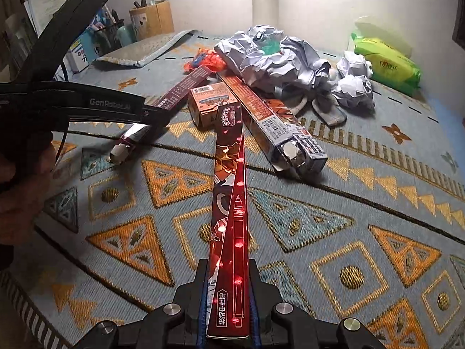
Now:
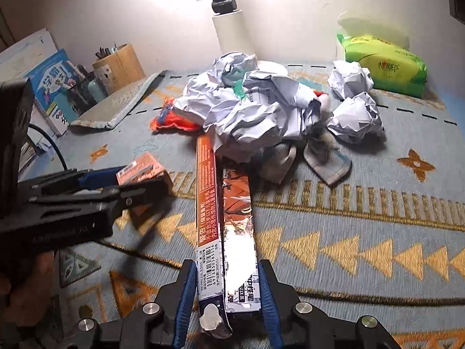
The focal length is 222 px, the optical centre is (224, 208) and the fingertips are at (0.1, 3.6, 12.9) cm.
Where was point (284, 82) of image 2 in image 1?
[309, 49]
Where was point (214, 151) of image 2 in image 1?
[250, 84]
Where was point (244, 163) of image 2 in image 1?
[271, 93]
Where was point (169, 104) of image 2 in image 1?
[204, 53]
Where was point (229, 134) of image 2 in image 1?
[265, 70]
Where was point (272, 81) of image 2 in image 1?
[302, 45]
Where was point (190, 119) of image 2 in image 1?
[225, 64]
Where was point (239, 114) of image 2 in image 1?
[269, 59]
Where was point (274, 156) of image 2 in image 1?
[290, 98]
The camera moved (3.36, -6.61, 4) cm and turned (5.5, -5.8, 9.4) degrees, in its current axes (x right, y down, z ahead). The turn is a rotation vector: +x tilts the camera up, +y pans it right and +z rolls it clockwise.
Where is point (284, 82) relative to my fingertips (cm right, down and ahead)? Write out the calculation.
In image 1: (309, 49)
Lens distortion: too large to triangulate
Estimated depth ≈ 15.2 cm
Right of the camera ≈ 4.8 cm
Down from the camera ≈ -10.1 cm
From the fingertips = (right, down, depth) - fingertips = (4.8, -10.1, 15.2) - (0.1, 3.6, 12.9) = (4.7, -13.7, 2.3) cm
Would the fingertips close on that exact spot? no
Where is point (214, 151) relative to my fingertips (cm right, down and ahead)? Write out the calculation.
In image 1: (250, 84)
Lens distortion: too large to triangulate
Estimated depth ≈ 16.6 cm
Right of the camera = (x - centre x) × depth / focal length = (214 - 224) × 16.6 / 222 = -0.7 cm
Down from the camera = (y - centre y) × depth / focal length = (151 - 208) × 16.6 / 222 = -4.3 cm
From the fingertips = (right, down, depth) - fingertips = (-0.7, -4.3, 16.6) - (0.1, 3.6, 12.9) = (-0.8, -7.9, 3.7) cm
Would the fingertips close on that exact spot? no
